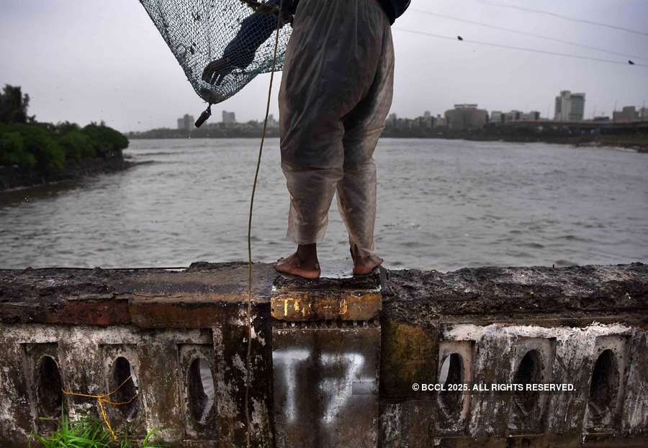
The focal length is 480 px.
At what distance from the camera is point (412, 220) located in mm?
16766

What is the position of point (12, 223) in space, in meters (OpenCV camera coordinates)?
(-10.32, -0.02, 15.78)

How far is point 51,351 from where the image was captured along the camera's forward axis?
2096 millimetres

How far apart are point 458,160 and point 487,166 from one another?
33.3 feet

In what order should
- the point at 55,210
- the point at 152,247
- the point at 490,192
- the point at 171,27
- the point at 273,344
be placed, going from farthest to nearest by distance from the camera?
the point at 490,192 > the point at 55,210 > the point at 152,247 > the point at 171,27 > the point at 273,344

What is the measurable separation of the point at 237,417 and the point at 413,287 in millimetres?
958

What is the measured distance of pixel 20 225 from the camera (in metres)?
15.4

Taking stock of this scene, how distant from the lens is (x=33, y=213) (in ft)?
57.2

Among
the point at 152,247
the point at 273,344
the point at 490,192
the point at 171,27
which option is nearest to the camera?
the point at 273,344

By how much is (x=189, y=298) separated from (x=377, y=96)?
118 centimetres

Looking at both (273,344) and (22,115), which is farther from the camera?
(22,115)

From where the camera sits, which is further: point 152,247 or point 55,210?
point 55,210

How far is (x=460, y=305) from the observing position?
79.7 inches

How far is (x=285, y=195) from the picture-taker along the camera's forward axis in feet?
79.0

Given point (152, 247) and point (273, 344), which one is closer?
point (273, 344)

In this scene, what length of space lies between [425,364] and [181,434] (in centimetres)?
112

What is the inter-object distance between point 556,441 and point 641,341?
0.58 meters

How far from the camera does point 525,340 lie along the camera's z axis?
2064mm

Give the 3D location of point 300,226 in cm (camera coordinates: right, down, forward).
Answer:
(-10, 1, 207)

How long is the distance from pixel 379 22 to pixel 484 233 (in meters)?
13.7

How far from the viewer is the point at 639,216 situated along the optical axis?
18.4 meters

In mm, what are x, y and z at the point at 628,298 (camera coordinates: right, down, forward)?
(1305, 321, 2043)

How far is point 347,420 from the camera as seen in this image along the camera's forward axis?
1986 mm
